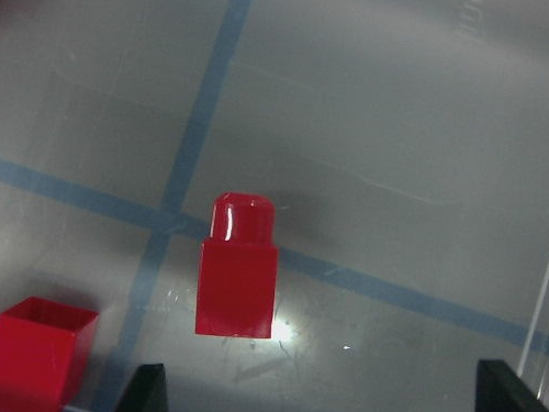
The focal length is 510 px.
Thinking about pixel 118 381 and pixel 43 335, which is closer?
pixel 43 335

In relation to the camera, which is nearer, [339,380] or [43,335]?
[43,335]

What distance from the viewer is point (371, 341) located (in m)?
0.246

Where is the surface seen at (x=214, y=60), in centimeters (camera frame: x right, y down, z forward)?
(-2.8, -6.8, 23.8)

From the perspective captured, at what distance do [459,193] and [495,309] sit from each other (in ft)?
0.195

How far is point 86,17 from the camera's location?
233mm

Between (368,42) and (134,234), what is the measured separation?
0.472ft

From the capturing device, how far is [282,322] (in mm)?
243

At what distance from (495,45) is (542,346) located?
151 mm

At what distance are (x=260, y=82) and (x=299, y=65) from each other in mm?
20

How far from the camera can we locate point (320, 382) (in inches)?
9.62

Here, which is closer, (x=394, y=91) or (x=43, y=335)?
(x=43, y=335)

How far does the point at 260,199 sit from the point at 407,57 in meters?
0.103

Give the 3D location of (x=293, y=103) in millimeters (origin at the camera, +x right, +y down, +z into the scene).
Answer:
(9, -49, 241)

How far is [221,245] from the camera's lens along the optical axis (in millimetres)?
201

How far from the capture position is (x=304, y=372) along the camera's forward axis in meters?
0.244

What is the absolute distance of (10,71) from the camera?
0.231m

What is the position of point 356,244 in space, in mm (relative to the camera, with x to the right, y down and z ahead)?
(39, 18, 245)

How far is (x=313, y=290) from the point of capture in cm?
24.4

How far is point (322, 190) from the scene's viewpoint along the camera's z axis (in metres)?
0.243

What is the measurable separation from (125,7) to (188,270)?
0.126 m
